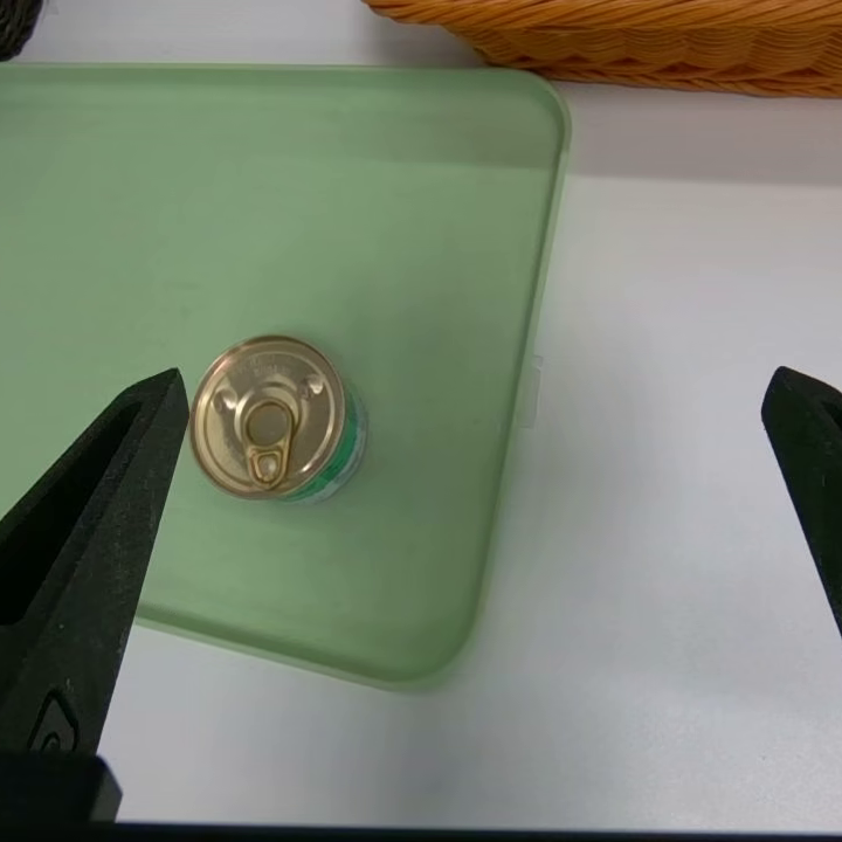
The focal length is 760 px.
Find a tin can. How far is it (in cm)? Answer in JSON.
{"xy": [278, 416], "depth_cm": 29.7}
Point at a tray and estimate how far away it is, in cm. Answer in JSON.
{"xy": [123, 214], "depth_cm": 38.3}
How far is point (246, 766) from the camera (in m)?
0.301
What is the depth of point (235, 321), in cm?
35.2
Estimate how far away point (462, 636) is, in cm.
29.3
